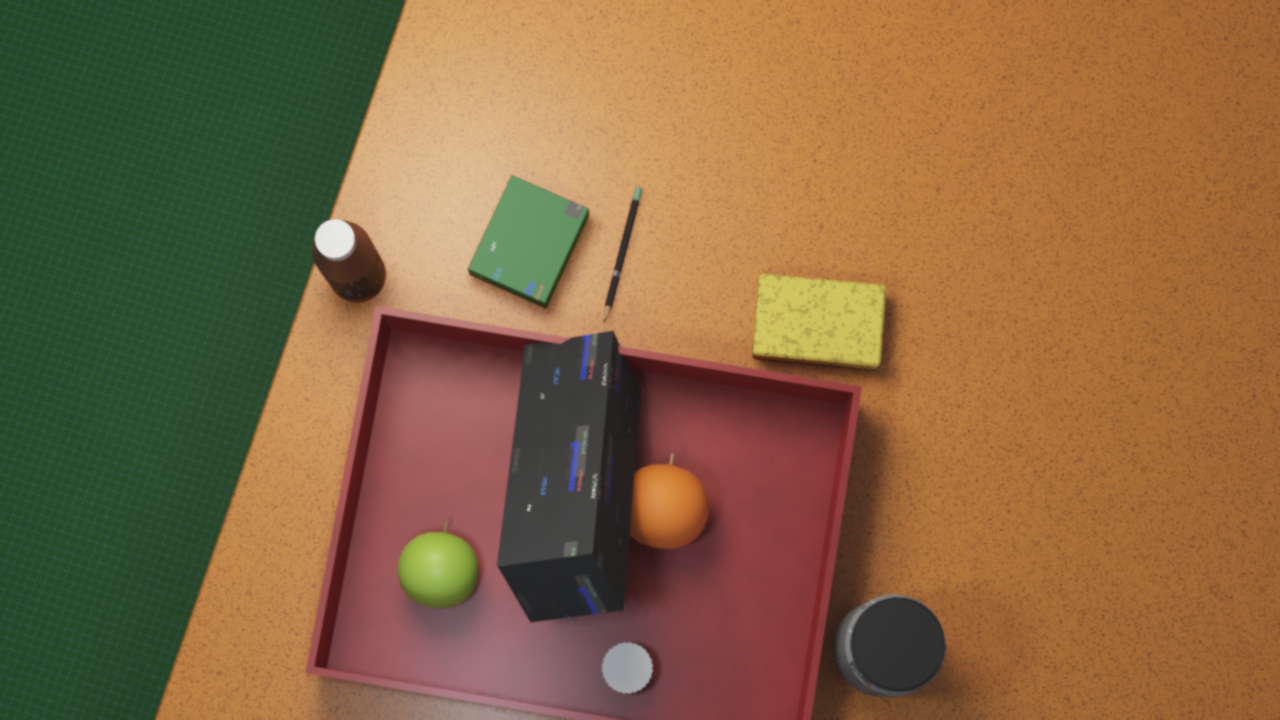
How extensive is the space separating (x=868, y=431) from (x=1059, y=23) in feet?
1.30

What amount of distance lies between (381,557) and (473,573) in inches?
3.70

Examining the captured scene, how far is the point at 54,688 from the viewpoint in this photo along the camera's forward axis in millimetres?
2578

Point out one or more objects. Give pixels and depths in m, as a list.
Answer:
- box [528,241]: 1.834 m
- jar [889,646]: 1.673 m

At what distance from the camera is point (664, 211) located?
6.125ft

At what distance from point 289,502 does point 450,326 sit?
0.21 meters

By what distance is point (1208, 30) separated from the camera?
189.3 cm

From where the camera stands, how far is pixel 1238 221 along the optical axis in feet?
6.12

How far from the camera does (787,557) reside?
181.7 centimetres

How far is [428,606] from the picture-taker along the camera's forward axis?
1.77 meters

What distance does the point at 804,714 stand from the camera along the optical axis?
5.660ft

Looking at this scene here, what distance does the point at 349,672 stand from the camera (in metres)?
1.80

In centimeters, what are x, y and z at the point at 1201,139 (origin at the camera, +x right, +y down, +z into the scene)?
(48.2, -18.9, 187.7)

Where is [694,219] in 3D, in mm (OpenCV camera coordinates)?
(47, -120, 1866)

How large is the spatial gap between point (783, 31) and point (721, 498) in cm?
40.9
